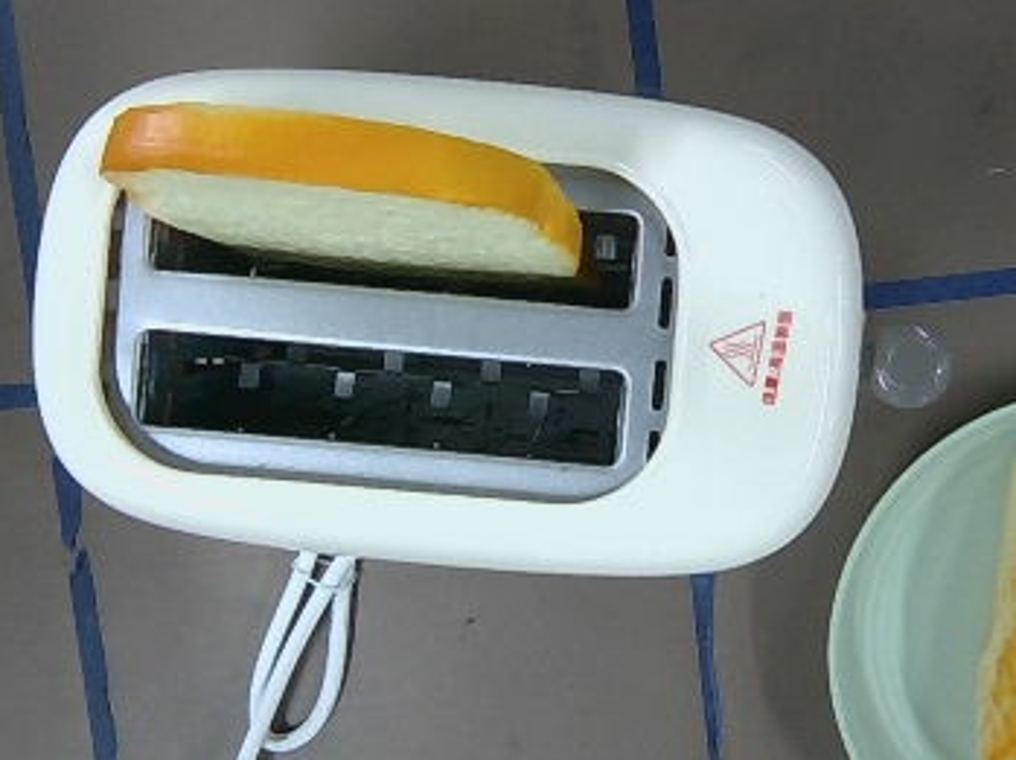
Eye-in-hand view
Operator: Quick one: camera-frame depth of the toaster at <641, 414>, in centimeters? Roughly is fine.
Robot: 36 centimeters
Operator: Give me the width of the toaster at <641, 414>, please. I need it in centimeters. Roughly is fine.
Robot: 13 centimeters
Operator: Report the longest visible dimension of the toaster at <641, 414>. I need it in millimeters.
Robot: 220 millimeters
